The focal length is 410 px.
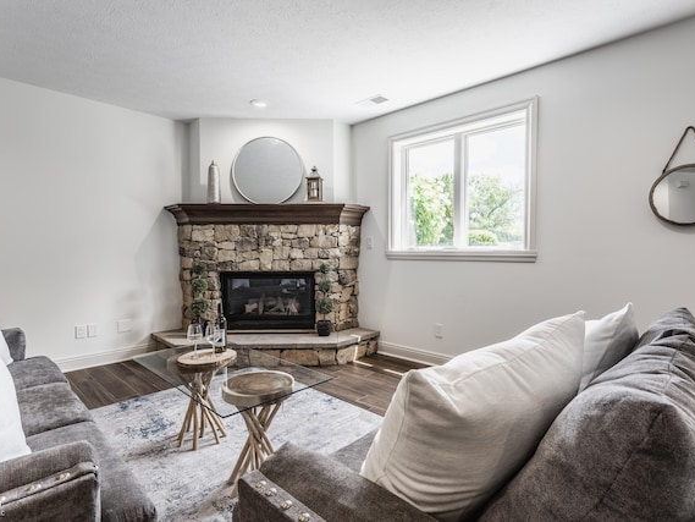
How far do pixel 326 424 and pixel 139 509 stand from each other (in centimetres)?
157

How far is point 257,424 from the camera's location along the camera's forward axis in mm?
1844

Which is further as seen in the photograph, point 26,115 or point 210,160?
point 210,160

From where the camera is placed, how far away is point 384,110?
3959mm

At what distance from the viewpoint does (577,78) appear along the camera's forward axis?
2810 mm

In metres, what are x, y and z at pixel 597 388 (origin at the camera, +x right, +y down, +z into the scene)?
(0.45, 0.23, 0.72)

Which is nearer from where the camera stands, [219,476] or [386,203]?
[219,476]

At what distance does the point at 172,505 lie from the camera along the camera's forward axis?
70.3 inches

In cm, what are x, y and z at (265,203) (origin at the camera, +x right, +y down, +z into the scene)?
(-82, -58, 414)

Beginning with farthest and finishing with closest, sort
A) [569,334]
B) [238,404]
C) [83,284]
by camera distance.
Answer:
1. [83,284]
2. [238,404]
3. [569,334]

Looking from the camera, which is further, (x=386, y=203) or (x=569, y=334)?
(x=386, y=203)

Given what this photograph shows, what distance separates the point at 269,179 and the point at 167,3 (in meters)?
2.05

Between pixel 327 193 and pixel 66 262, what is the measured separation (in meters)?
2.46

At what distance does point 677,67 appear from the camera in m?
2.40

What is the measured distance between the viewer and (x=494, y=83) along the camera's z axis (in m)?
3.25

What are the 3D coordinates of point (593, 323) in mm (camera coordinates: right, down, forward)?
(839, 212, 1369)

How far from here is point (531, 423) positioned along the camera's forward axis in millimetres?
801

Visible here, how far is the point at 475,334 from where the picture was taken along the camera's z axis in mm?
3414

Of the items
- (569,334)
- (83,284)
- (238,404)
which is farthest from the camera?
(83,284)

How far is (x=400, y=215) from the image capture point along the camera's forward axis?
410 cm

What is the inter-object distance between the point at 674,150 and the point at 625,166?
0.86 feet

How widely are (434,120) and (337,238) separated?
1455mm

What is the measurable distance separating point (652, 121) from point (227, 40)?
8.99 ft
